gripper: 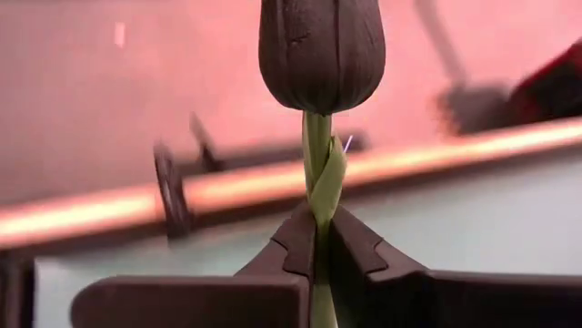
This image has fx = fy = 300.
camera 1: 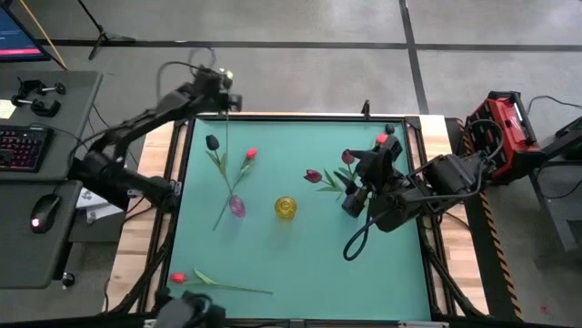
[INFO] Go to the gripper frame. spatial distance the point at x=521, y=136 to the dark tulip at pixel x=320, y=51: 0.344 m.
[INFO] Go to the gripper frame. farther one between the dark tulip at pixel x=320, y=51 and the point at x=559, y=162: The point at x=559, y=162.
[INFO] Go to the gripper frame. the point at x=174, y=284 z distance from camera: 0.034 m.
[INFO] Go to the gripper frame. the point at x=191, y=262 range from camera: 0.237 m.
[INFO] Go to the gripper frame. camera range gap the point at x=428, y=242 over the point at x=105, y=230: 0.050 m.
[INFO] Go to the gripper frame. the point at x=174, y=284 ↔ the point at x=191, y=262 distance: 0.224 m.
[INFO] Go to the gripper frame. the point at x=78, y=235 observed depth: 0.222 m.
